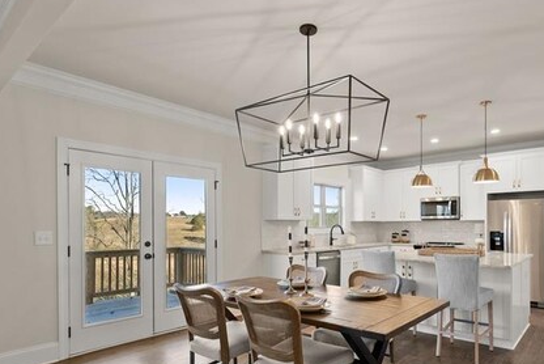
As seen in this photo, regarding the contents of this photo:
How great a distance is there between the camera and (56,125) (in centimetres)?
385

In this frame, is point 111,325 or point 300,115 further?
point 300,115

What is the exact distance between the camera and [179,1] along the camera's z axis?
2.52 metres

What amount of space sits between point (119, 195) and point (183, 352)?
177 centimetres

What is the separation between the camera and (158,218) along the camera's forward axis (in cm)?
438

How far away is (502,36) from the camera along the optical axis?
259 centimetres

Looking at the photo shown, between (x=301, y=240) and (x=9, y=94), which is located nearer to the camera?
(x=9, y=94)

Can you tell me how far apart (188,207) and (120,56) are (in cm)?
185

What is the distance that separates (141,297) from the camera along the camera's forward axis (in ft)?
13.7

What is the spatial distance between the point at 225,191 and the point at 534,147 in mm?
4882

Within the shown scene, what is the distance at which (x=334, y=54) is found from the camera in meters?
3.05

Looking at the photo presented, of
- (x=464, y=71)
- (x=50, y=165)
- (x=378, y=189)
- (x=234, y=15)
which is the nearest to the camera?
(x=234, y=15)

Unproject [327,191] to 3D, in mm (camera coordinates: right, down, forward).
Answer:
(1092, 206, 6858)

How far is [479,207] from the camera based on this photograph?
19.0ft

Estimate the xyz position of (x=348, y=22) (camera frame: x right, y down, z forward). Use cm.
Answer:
(54, -108, 257)

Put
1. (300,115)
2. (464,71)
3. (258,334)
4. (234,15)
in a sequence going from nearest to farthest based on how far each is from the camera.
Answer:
(258,334) → (234,15) → (464,71) → (300,115)

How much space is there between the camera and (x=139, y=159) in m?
4.31

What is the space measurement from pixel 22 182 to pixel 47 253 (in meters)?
0.67

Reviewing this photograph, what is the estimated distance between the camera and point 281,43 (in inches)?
115

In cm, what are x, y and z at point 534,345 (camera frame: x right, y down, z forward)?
(273, 169, 327)

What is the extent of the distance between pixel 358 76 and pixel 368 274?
1.84 metres

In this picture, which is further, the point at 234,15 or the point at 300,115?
the point at 300,115

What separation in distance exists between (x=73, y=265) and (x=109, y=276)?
1.17 ft
